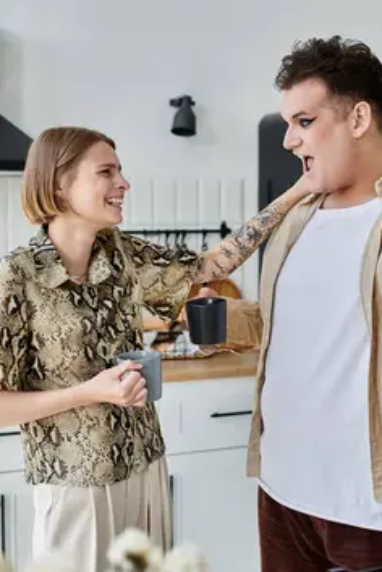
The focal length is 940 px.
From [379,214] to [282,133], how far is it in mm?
1955

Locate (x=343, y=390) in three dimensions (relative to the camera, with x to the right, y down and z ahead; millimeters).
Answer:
(300, 204, 1862)

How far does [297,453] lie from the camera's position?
1936mm

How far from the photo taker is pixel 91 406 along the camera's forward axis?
1851mm

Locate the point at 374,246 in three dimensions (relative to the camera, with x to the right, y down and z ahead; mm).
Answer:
(356, -77, 1822)

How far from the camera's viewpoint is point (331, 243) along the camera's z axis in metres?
1.95

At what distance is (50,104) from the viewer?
3686 mm

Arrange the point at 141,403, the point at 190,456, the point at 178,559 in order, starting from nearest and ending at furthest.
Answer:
the point at 178,559 → the point at 141,403 → the point at 190,456

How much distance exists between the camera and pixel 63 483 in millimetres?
1852

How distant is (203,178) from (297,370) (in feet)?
6.87

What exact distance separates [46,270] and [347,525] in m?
0.77

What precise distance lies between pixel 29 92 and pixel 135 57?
0.46m

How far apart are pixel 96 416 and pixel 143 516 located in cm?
25

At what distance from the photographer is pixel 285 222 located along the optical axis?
210 cm

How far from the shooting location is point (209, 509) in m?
3.31

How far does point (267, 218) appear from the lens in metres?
2.16

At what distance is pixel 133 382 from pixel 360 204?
2.03 feet

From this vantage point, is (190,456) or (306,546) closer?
(306,546)

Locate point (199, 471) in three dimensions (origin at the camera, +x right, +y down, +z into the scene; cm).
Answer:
(3, 63, 329)

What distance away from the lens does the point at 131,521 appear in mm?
1913

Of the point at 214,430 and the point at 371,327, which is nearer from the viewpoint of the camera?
the point at 371,327

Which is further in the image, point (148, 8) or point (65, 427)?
point (148, 8)

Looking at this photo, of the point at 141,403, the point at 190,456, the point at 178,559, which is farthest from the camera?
the point at 190,456
